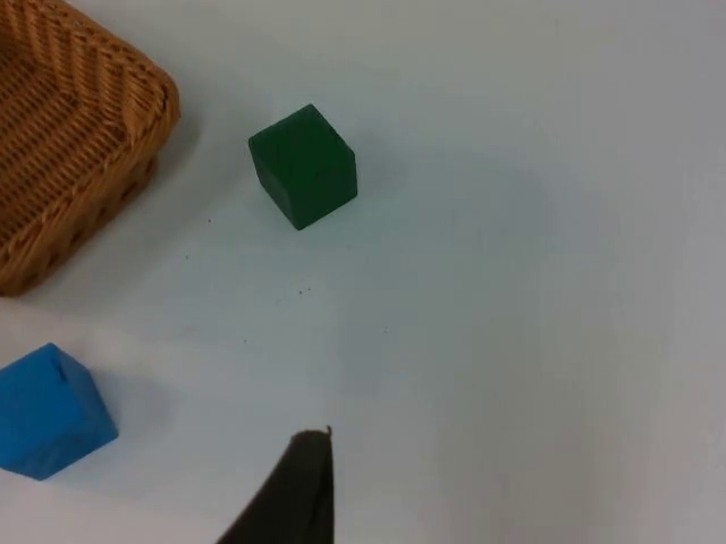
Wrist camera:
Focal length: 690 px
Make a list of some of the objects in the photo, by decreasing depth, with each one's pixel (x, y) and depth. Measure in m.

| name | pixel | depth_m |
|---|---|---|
| brown wicker basket | [85, 117] | 0.487 |
| green cube | [301, 161] | 0.419 |
| blue cube | [53, 415] | 0.357 |

